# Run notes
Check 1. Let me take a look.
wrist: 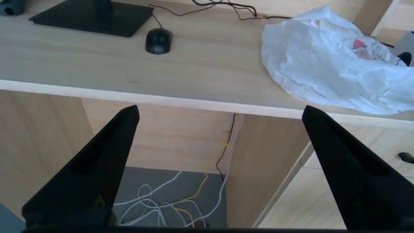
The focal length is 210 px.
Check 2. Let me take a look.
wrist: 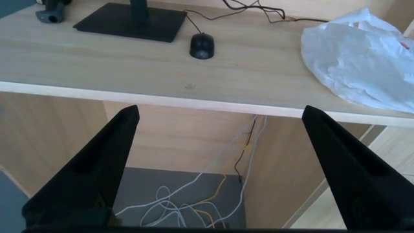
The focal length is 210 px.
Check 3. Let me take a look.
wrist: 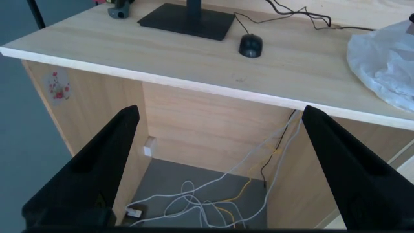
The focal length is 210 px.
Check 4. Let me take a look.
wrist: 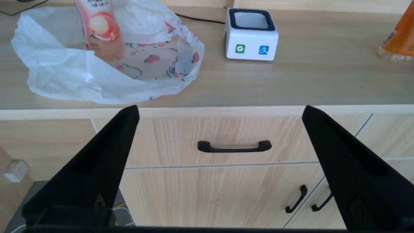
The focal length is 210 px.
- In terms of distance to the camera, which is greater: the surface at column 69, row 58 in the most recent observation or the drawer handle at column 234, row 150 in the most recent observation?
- the drawer handle at column 234, row 150 in the most recent observation
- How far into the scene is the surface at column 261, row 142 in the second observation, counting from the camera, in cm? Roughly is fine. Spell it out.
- one hundred centimetres
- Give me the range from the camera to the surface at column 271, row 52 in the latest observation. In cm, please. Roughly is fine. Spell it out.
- forty-two centimetres
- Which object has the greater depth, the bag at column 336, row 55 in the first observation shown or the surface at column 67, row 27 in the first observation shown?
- the surface at column 67, row 27 in the first observation shown
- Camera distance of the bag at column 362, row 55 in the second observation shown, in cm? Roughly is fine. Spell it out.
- thirty-five centimetres
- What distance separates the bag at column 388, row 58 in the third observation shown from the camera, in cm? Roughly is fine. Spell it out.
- forty centimetres
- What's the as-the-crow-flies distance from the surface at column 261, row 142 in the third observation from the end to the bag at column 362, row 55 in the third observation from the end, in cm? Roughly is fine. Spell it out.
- sixty-eight centimetres
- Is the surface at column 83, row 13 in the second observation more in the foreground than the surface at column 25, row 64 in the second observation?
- no
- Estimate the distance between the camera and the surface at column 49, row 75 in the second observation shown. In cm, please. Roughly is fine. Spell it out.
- thirty-five centimetres
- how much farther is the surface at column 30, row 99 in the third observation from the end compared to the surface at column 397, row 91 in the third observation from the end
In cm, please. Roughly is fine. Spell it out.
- twenty-two centimetres
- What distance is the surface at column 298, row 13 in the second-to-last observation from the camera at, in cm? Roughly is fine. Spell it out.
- seventy-three centimetres
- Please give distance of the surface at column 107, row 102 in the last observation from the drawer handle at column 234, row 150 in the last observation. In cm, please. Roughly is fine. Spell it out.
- twenty-two centimetres
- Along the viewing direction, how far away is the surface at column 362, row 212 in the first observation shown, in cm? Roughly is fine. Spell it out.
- eight centimetres
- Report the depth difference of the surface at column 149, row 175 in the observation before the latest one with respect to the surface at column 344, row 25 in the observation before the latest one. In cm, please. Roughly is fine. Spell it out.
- fifty-six centimetres
